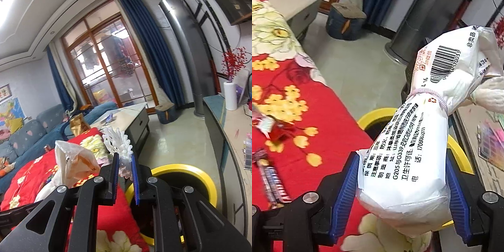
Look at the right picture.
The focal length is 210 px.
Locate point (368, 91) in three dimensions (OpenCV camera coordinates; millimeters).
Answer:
(-66, -226, 1382)

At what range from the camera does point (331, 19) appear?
62.57 inches

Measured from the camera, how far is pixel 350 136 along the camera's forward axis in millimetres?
286

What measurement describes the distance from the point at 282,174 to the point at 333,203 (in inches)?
6.19

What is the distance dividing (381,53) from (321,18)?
69.5cm

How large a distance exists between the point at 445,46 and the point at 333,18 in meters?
1.693

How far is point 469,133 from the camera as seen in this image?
2.245 feet

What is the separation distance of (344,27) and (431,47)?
1.649 metres

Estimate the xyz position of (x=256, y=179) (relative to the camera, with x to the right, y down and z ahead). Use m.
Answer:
(-0.127, 0.057, 0.191)

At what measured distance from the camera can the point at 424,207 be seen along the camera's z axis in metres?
0.091

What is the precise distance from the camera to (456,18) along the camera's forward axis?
1.633 metres

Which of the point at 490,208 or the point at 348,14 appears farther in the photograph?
the point at 348,14

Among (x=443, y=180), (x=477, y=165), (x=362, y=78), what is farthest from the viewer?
(x=362, y=78)

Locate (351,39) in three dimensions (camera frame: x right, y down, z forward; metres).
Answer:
(-0.236, -0.739, 1.729)

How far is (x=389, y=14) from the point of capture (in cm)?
192.7

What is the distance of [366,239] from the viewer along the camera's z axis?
19.5 centimetres

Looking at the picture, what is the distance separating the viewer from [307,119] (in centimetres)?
27.1

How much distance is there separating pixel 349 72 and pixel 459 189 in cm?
143.2

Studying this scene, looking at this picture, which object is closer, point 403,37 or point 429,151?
point 429,151

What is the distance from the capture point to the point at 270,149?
0.218 m

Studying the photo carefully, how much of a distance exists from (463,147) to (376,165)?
635 millimetres

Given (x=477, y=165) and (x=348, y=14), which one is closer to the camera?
(x=477, y=165)

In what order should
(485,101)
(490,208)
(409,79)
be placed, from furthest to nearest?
(409,79) → (485,101) → (490,208)
